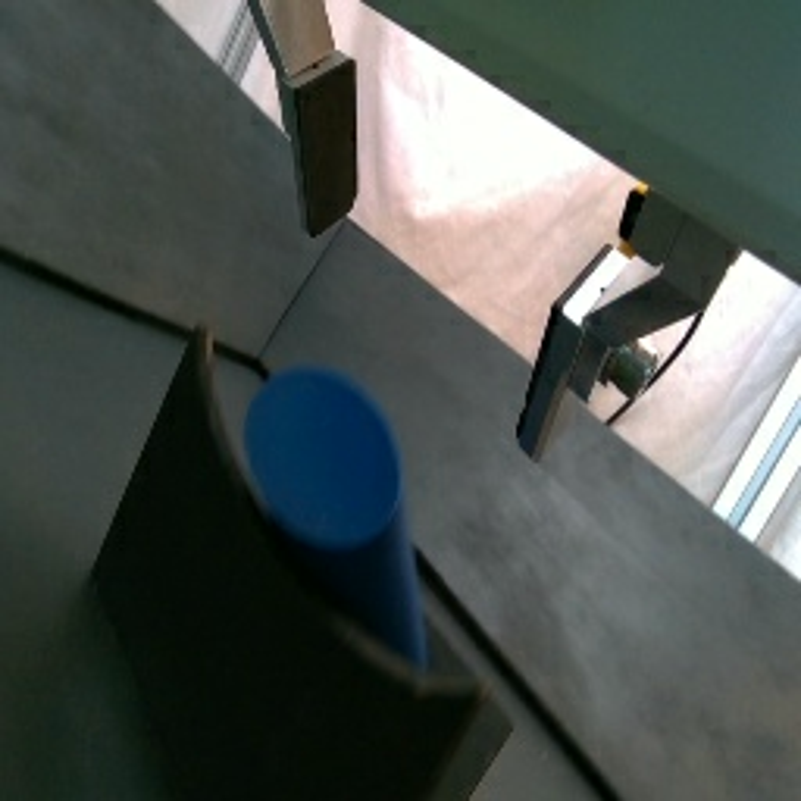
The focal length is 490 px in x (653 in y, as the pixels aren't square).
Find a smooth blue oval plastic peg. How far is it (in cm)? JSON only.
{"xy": [323, 458], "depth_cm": 13.0}
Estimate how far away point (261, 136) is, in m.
0.50
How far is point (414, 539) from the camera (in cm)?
35.8
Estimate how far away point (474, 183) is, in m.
0.62
